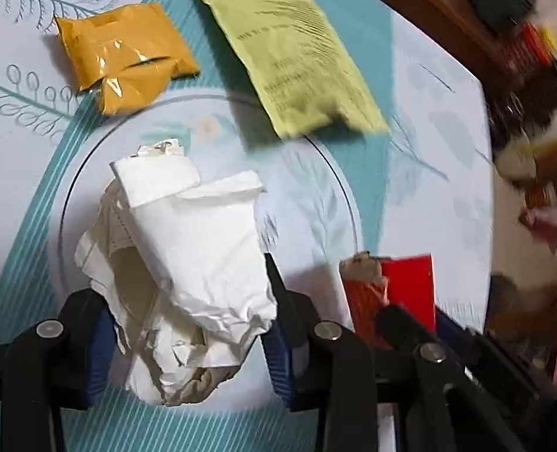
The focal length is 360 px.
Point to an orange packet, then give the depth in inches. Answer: column 125, row 56, 6.8 in
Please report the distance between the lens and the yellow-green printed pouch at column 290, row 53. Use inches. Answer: roughly 8.7 in
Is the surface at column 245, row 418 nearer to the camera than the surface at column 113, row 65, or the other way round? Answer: the surface at column 113, row 65
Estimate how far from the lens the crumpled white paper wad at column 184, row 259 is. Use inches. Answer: roughly 3.4 in
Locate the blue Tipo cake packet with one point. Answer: not found
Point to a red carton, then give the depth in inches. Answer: column 396, row 289, 6.8 in
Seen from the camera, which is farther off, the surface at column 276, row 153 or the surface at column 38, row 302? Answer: the surface at column 276, row 153
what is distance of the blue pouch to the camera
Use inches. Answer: no blue pouch in view
